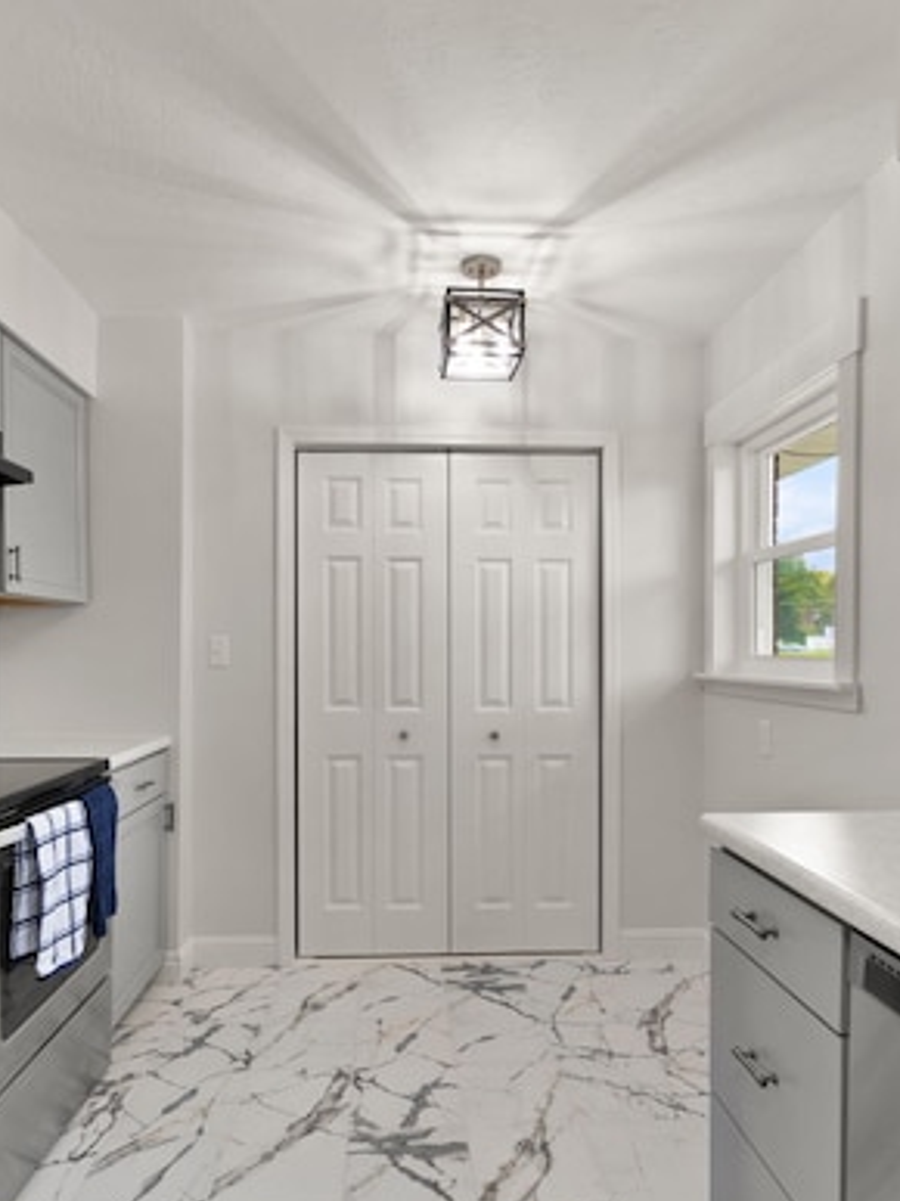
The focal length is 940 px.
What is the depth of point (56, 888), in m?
2.06
